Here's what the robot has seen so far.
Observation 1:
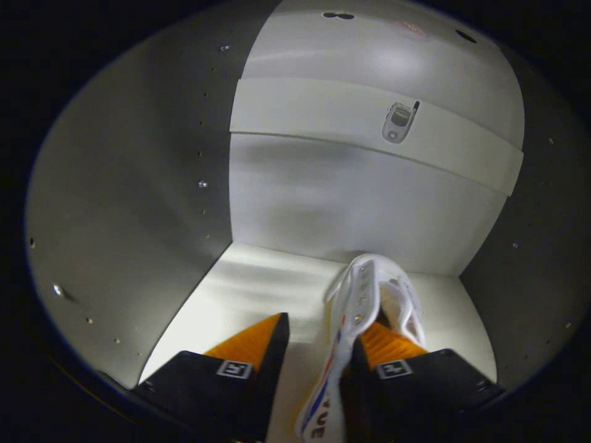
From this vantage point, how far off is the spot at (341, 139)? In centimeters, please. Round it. 17 centimeters
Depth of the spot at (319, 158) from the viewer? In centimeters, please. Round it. 18 centimeters
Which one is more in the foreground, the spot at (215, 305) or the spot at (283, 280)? the spot at (215, 305)
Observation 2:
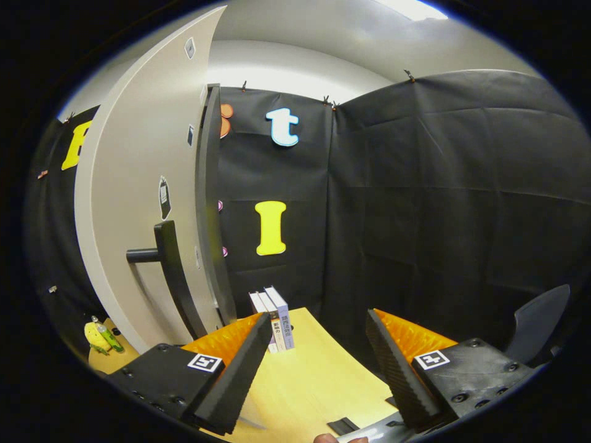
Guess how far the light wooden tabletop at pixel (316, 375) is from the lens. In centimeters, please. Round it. 43 centimeters
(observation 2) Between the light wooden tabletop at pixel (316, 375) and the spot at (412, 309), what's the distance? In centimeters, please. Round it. 54 centimeters
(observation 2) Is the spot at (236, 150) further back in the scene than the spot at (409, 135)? yes
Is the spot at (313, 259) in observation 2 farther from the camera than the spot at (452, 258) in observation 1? yes
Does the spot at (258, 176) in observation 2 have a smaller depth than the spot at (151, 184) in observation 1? no
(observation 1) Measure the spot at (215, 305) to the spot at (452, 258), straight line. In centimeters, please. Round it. 29 centimeters
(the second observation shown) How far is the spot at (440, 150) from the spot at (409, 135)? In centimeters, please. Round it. 17 centimeters
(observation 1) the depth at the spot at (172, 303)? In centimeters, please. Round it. 14 centimeters
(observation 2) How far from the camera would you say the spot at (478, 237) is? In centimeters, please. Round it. 47 centimeters
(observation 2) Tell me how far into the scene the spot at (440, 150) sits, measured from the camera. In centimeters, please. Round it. 57 centimeters
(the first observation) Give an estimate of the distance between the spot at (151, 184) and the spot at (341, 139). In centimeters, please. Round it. 16 centimeters
